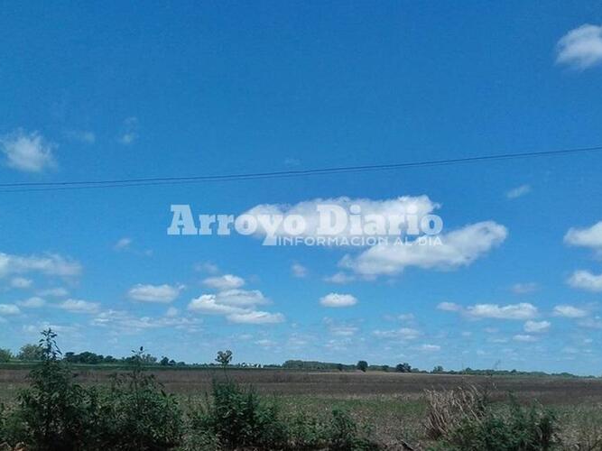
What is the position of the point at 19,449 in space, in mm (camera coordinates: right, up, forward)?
(-6567, -5232, 14504)

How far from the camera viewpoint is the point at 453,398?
50.8 feet

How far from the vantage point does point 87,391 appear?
1478 cm

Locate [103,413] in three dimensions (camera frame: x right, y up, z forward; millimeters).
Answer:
(-4619, -4399, 14523)

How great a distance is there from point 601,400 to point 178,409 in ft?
96.5

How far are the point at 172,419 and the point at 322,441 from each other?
357 cm

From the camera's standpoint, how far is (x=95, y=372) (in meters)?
44.2

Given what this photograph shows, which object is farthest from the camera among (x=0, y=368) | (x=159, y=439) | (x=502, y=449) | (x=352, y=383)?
(x=0, y=368)

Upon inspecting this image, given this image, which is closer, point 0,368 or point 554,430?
point 554,430

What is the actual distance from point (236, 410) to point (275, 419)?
0.99 meters

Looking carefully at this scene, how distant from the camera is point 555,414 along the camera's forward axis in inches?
506

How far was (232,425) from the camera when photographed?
1466cm

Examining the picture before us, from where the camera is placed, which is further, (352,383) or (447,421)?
(352,383)

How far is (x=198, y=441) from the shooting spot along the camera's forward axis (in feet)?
45.3

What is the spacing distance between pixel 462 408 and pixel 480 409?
527 mm

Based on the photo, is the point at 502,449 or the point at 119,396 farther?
the point at 119,396

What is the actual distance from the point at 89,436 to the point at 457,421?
8.54 metres

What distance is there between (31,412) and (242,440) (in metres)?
4.86

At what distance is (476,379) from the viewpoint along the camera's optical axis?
53681mm

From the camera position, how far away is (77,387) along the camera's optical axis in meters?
14.4

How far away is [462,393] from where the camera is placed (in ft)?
50.8

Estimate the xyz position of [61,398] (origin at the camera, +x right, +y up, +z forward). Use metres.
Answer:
(-5.41, -3.91, 14.07)

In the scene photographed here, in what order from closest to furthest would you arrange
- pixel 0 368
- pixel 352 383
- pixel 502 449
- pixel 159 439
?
pixel 502 449, pixel 159 439, pixel 352 383, pixel 0 368
